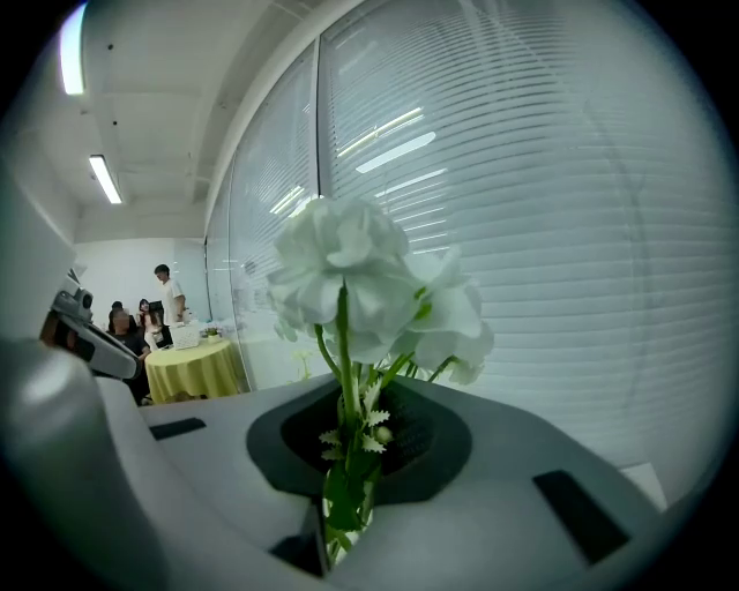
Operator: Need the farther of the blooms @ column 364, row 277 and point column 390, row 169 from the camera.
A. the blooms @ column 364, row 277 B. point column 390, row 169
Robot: B. point column 390, row 169
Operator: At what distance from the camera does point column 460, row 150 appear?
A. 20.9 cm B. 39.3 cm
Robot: A. 20.9 cm
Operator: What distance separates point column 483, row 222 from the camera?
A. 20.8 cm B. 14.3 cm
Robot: A. 20.8 cm
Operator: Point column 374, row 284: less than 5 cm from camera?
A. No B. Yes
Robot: A. No
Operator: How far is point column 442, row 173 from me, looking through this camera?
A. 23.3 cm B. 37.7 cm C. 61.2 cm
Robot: A. 23.3 cm
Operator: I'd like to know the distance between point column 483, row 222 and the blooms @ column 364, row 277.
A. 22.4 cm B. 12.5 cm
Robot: A. 22.4 cm
